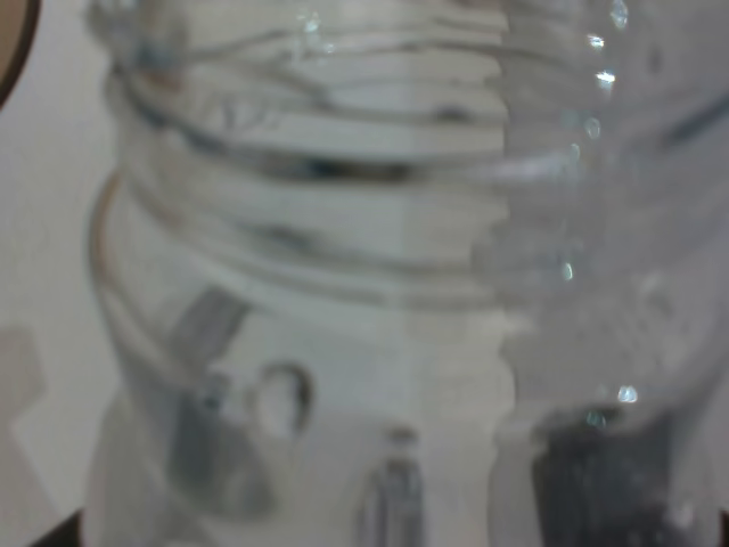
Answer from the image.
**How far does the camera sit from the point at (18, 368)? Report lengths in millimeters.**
218 millimeters

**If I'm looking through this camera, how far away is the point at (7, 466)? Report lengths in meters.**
0.220 meters

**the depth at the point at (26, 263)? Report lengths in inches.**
8.5 inches

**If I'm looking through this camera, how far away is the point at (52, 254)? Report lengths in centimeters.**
21.9 centimeters

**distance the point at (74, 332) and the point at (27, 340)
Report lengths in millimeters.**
14 millimeters

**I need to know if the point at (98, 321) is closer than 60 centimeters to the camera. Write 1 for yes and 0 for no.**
1

